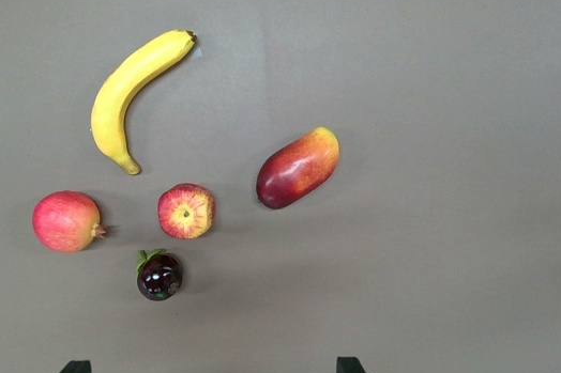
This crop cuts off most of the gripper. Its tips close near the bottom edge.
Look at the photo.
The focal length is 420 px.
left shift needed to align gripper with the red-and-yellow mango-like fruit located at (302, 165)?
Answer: Nope.
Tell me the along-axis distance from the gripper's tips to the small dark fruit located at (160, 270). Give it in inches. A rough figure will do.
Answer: 14
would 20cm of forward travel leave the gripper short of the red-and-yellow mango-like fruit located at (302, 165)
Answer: Yep.
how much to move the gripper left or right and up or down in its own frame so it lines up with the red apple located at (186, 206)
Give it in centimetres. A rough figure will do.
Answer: left by 6 / up by 4
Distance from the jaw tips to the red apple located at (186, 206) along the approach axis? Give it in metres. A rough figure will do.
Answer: 0.33
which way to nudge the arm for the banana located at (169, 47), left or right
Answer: left
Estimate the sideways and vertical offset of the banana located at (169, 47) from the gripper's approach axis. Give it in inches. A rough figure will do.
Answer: left by 3 / up by 9
